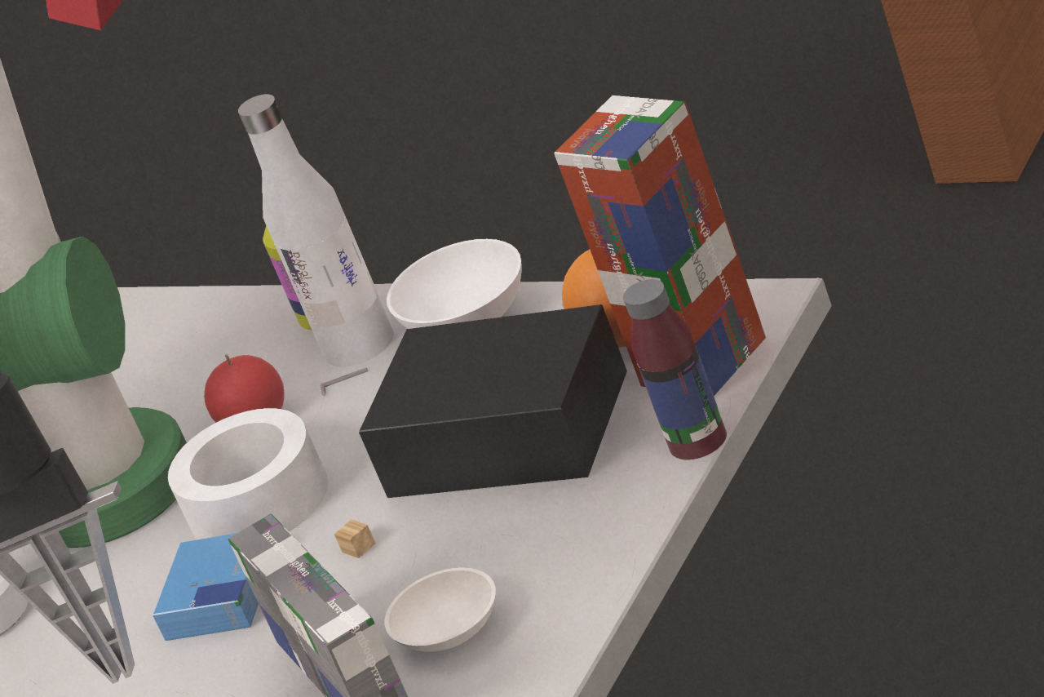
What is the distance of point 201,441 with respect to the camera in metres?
2.382

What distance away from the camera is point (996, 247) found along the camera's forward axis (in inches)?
141.04

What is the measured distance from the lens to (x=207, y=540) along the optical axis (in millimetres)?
2307

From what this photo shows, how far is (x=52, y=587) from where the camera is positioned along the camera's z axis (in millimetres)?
2372

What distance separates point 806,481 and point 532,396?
1.125m

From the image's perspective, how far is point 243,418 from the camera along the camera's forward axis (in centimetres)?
238.9

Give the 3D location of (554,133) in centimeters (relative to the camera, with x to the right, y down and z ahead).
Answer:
(4.3, -28.6, 414.8)

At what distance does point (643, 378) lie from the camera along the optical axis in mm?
2214

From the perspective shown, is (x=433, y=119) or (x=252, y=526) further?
(x=433, y=119)

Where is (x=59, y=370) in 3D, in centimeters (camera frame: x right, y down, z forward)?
(-34.6, 1.7, 233.0)

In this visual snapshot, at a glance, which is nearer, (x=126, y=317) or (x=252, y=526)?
(x=252, y=526)

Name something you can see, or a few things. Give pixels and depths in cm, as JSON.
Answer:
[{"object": "box", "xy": [205, 592], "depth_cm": 225.3}]

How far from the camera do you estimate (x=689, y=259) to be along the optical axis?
7.386 feet

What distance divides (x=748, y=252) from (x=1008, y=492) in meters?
0.644

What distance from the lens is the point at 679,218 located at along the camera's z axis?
2236mm

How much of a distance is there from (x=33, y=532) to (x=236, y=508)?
303mm

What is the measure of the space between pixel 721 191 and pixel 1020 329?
0.569 metres

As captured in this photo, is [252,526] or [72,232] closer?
[252,526]
